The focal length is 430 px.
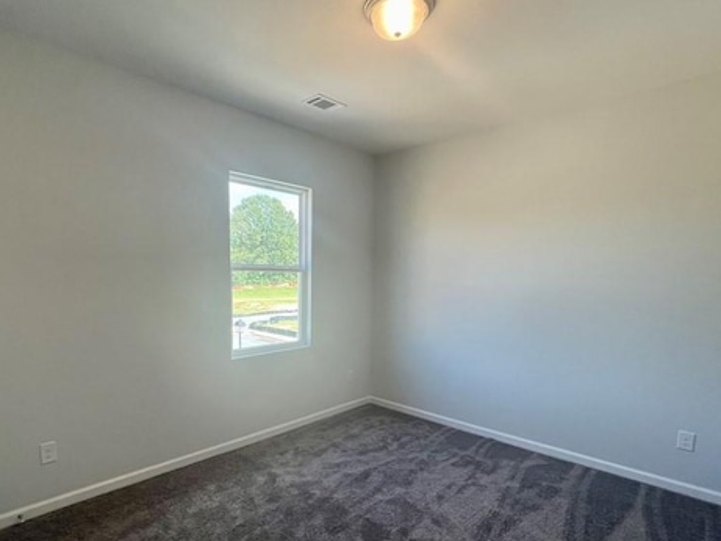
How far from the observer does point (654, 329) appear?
303 cm

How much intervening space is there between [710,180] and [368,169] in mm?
2674

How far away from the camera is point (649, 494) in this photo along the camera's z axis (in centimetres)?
282

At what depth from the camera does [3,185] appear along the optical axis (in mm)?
2129

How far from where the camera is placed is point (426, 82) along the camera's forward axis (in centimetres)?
293

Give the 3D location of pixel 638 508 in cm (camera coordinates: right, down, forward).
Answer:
(168, 146, 265)

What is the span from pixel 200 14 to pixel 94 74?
34.5 inches

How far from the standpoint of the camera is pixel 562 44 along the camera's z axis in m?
2.52

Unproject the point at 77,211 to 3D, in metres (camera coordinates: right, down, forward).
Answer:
(-1.65, -0.33, 2.40)

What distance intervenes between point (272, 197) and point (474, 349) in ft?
7.23

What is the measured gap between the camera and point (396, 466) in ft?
10.0

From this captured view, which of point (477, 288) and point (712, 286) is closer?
point (712, 286)

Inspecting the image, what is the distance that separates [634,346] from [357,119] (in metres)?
2.61

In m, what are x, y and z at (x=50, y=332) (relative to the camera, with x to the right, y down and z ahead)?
(-1.75, 0.35, 2.26)

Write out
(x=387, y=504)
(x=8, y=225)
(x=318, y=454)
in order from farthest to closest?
1. (x=318, y=454)
2. (x=387, y=504)
3. (x=8, y=225)

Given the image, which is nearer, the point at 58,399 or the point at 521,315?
the point at 58,399

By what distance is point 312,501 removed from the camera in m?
2.51

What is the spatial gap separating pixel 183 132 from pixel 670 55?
2.94 m

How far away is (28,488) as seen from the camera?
7.03 feet

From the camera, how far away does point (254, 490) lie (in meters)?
2.60

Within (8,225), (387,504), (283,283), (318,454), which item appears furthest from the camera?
(283,283)

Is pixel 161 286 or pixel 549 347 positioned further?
pixel 549 347

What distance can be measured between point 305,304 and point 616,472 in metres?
2.72
